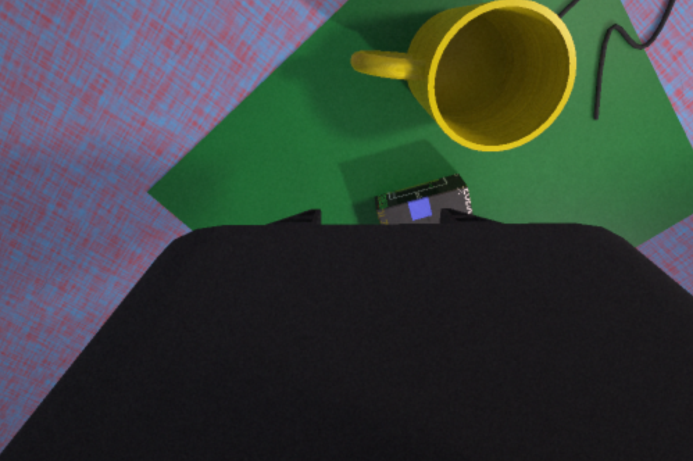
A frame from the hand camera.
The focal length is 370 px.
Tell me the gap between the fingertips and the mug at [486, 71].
Roughly 0.163 meters
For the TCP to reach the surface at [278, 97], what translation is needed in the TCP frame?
Left: 0.061 meters, up: 0.014 meters, forward: 0.143 meters
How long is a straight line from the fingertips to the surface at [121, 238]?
Roughly 0.261 meters
